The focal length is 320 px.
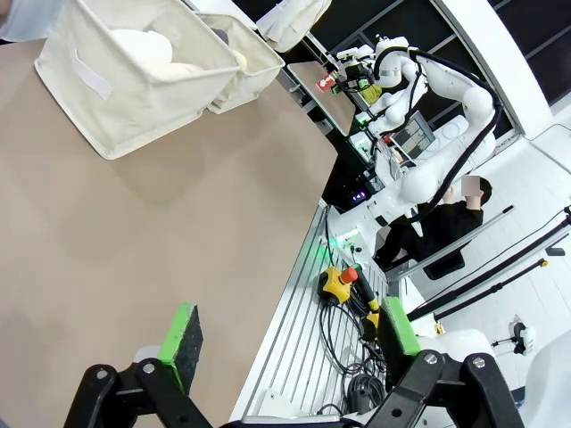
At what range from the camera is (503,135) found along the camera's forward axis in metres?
3.722

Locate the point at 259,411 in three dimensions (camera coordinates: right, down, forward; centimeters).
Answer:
(-4.6, 33.2, 49.1)

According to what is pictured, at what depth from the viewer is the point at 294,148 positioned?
2.858 ft

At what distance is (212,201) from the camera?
1.639 ft

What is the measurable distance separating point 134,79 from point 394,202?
866mm

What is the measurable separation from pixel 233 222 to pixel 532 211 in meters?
3.183

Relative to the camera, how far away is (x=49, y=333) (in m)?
0.221

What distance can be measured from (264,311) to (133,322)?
0.205m

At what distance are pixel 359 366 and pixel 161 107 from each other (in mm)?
771

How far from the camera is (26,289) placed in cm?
22.2

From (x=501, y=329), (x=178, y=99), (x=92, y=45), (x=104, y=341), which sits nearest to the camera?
(x=104, y=341)

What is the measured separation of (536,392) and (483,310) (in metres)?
2.369

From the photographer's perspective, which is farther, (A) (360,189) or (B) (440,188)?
(A) (360,189)

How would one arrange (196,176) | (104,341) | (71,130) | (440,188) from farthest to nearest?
(440,188) → (196,176) → (71,130) → (104,341)

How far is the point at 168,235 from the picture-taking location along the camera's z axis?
0.395 metres

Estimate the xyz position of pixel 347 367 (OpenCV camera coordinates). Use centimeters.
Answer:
(15.6, 37.5, 75.2)

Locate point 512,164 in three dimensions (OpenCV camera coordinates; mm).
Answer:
(2798, -680, 3270)

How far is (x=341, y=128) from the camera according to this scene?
76.02 inches

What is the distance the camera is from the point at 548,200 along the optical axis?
2.412 meters

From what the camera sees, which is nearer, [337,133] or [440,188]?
[440,188]

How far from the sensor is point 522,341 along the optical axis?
1032 millimetres

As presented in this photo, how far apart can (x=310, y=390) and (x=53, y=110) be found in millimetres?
693
